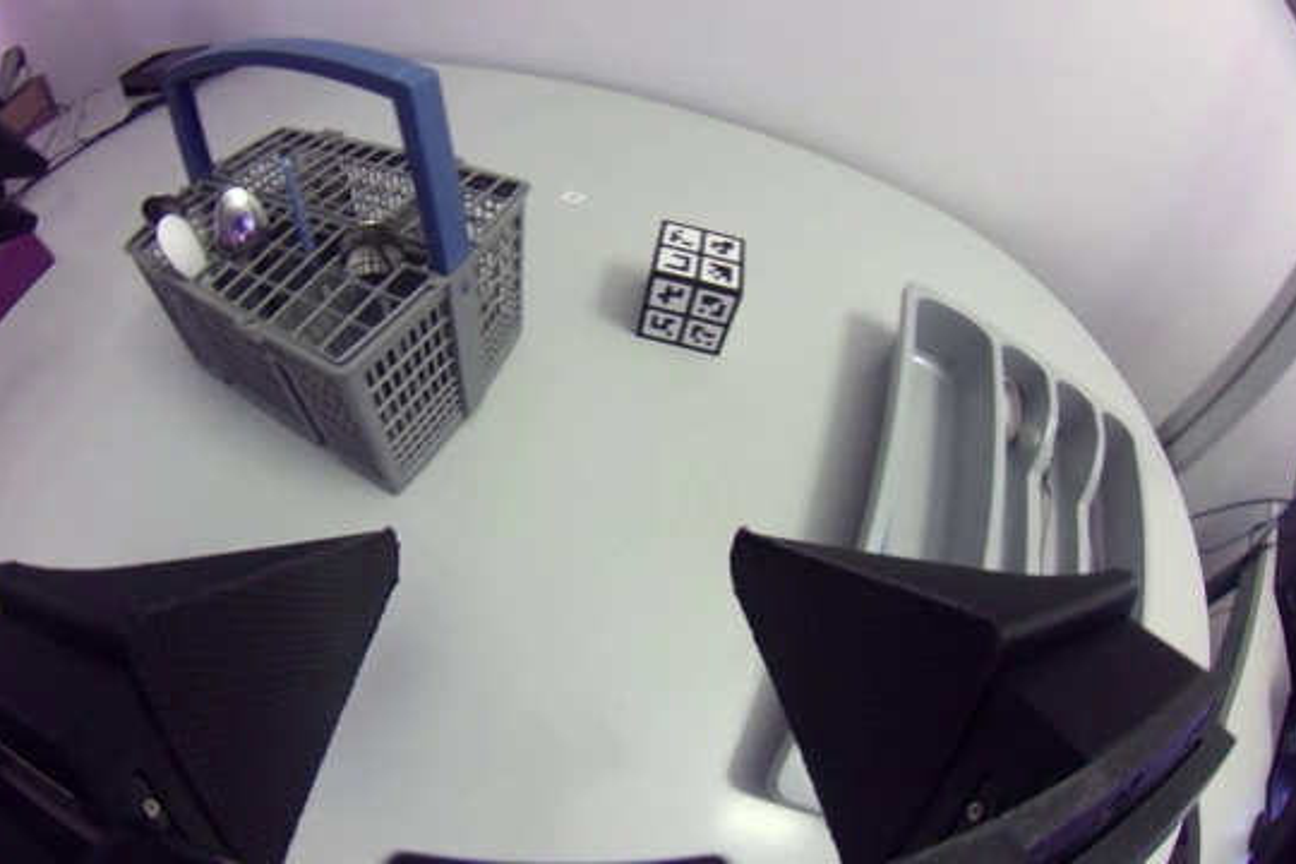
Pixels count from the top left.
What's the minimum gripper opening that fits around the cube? About 2.3 inches.
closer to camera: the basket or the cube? The basket.
